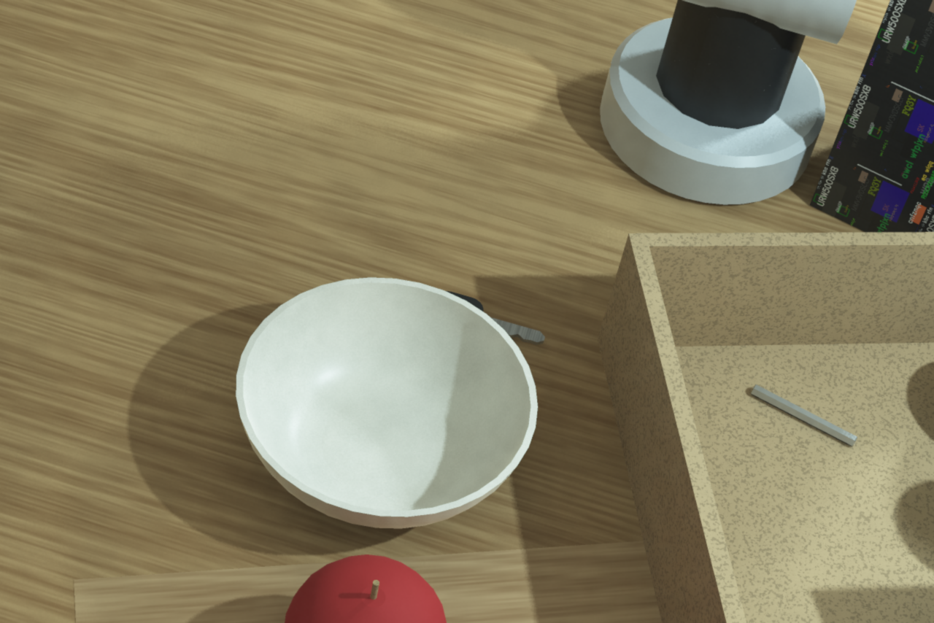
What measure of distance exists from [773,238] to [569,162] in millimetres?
157

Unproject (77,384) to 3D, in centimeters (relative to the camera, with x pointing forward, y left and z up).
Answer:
(86.9, 17.5, -3.3)

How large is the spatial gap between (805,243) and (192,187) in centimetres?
30.2

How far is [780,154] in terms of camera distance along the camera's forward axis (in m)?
0.98

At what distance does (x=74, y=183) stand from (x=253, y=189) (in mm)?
87

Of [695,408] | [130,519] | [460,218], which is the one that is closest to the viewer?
[130,519]

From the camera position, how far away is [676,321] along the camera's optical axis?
0.91m

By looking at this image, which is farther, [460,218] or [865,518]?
[460,218]

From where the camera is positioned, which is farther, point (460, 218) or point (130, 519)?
point (460, 218)

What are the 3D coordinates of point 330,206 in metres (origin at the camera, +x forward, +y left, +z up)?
(0.963, 0.068, 0.053)

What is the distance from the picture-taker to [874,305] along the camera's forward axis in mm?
925

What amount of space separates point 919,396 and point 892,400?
0.01 m

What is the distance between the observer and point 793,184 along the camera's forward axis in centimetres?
102.0

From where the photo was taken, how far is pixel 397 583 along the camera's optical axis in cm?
75.3

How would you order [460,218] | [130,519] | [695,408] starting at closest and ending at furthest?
[130,519]
[695,408]
[460,218]

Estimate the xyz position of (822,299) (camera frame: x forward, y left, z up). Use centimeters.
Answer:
(91.6, -16.9, 0.6)

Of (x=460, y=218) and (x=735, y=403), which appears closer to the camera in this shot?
(x=735, y=403)

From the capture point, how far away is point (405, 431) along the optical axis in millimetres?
872

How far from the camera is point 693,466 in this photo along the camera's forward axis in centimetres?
79.2

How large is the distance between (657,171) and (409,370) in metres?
0.19

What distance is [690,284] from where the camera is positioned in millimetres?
894

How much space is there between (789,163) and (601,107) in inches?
4.16

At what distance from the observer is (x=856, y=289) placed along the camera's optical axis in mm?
914
